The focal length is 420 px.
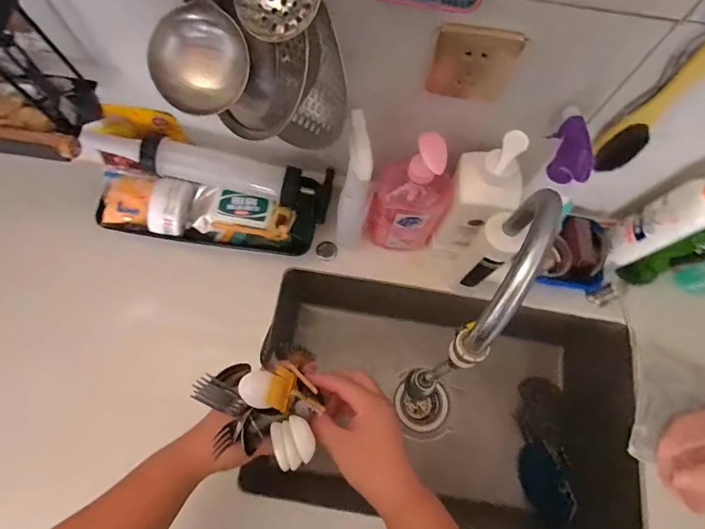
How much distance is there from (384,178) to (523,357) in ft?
1.81

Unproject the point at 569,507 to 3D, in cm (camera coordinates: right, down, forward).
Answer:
(41.9, 46.9, 80.8)

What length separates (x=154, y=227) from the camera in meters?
0.66

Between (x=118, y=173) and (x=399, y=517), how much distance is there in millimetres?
624

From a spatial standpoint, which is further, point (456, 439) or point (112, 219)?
point (456, 439)

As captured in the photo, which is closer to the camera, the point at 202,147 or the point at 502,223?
the point at 502,223

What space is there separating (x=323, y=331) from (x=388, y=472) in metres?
0.48

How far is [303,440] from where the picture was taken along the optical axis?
41.6 centimetres

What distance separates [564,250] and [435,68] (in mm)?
405

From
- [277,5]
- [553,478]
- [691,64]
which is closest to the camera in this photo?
[277,5]

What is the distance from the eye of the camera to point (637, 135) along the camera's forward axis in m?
0.47

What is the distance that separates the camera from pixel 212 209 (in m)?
0.69

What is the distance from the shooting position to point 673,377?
0.69 meters

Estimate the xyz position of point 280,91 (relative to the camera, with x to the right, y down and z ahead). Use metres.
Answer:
(-0.074, -0.175, 0.420)

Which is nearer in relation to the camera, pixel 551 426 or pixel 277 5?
pixel 277 5

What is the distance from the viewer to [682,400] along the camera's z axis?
668 mm

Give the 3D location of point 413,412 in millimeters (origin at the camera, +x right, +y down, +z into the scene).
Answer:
(133, 325, 911)

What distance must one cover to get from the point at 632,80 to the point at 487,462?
768 millimetres

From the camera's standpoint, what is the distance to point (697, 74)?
40.3cm

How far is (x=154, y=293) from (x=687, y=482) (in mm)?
1268

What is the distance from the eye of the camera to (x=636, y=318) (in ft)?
2.32

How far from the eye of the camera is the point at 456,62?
0.44 metres

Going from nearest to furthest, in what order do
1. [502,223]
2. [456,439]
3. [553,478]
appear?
[502,223] < [553,478] < [456,439]
